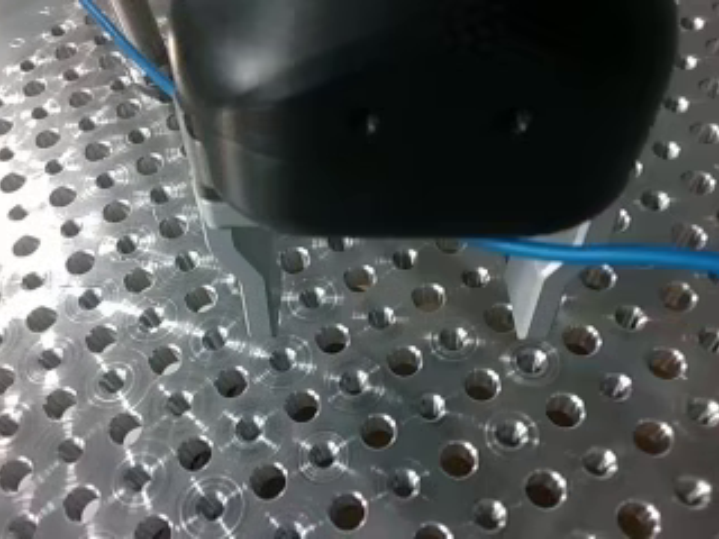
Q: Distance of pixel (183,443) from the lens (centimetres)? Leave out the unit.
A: 16.8
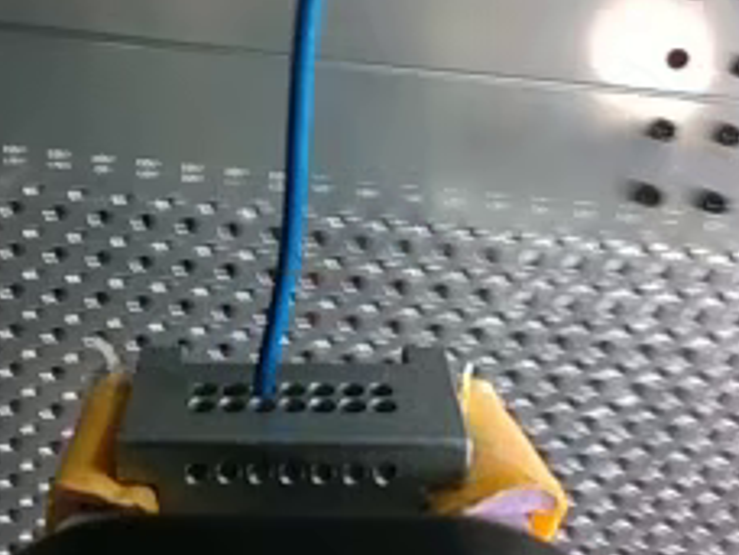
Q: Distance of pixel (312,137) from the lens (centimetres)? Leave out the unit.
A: 43.4
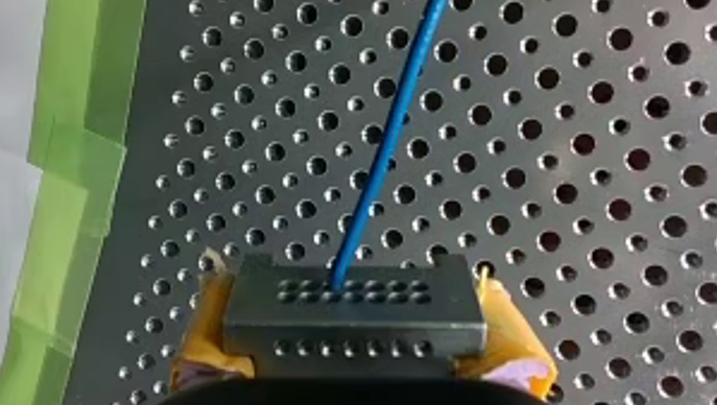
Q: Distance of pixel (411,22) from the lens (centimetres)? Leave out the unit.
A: 28.6
